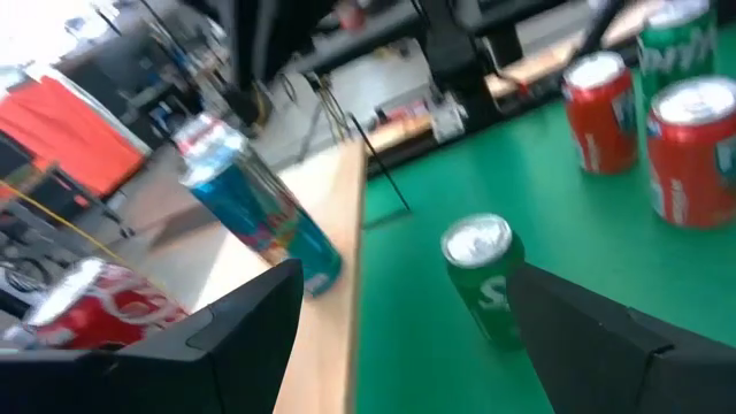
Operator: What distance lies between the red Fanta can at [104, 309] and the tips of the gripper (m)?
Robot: About 0.232 m.
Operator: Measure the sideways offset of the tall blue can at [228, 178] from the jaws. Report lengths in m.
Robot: Left by 0.108 m.
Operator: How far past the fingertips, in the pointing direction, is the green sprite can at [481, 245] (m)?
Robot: About 0.170 m.
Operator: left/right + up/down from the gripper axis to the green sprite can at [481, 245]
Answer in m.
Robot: Right by 0.076 m, then down by 0.071 m.
